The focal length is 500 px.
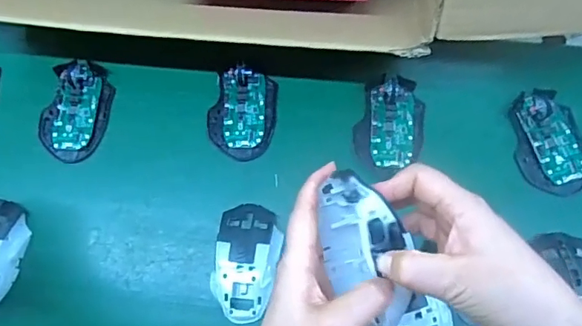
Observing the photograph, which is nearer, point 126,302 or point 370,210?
point 370,210

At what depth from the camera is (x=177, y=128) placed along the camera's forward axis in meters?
0.559

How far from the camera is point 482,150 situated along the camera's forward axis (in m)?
0.548

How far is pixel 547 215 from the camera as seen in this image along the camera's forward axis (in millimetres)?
523

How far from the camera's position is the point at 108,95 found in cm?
57.5

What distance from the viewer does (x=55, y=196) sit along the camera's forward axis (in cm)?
54.9

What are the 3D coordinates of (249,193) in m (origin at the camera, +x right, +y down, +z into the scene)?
(-0.044, 0.032, 0.533)

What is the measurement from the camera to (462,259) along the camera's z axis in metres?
0.278

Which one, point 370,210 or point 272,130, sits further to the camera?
point 272,130

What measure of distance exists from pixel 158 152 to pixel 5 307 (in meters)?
0.224

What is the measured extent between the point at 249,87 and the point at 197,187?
0.416 feet

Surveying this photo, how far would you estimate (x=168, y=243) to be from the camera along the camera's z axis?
52.8 cm

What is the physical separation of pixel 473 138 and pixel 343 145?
5.64 inches

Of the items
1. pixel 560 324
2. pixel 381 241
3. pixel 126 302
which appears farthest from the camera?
pixel 126 302

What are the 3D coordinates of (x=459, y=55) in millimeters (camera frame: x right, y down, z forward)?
(195, -124, 580)

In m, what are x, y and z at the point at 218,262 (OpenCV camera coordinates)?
(-0.071, 0.098, 0.490)

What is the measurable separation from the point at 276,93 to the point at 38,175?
0.280m

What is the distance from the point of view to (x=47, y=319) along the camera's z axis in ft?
1.716

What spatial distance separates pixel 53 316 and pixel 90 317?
4.0cm

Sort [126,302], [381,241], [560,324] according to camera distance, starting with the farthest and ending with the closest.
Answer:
[126,302], [381,241], [560,324]

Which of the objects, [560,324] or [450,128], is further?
[450,128]

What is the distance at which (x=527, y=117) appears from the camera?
1.776 feet

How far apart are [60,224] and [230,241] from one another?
195 mm
